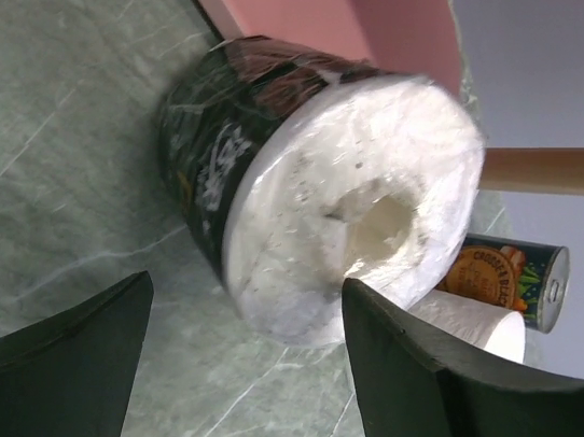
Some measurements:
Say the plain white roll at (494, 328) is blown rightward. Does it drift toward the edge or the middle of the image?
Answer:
the edge
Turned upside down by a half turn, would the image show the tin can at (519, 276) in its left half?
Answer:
yes
